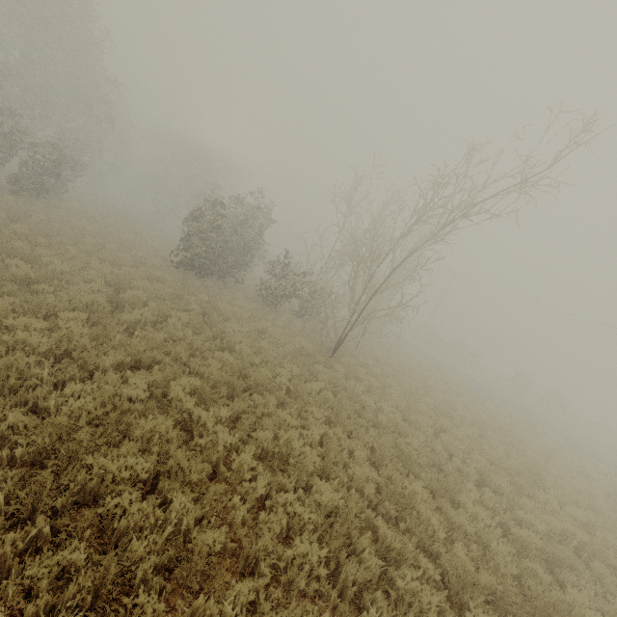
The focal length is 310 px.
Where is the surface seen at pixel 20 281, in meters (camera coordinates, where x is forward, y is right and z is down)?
(8.30, -7.75, -0.74)

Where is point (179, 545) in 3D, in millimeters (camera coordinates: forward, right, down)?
(3607, -1505, 2768)

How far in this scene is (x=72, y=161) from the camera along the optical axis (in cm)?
2273

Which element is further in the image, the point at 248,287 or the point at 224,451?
the point at 248,287

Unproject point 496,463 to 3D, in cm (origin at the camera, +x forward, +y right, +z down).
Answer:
(1088, 665, 546)

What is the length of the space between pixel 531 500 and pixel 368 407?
5.35 meters

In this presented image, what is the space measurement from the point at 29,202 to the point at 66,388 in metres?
19.2

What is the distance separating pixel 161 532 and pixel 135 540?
272 mm

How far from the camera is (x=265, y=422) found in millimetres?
6758

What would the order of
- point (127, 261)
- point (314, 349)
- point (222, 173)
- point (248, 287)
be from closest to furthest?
1. point (314, 349)
2. point (127, 261)
3. point (248, 287)
4. point (222, 173)

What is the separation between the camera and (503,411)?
2272cm

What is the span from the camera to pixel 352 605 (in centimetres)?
420

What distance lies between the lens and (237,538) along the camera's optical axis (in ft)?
14.4

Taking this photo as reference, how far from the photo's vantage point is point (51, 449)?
13.9 ft

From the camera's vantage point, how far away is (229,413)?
6.50 metres

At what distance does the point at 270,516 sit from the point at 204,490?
3.48ft

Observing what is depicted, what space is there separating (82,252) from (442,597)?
54.7 feet

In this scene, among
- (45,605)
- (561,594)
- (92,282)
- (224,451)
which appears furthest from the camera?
(92,282)

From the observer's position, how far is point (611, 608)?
19.5 feet

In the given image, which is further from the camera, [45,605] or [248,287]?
[248,287]

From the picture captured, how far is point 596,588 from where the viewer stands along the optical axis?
6508mm

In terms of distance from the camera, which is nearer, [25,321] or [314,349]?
[25,321]
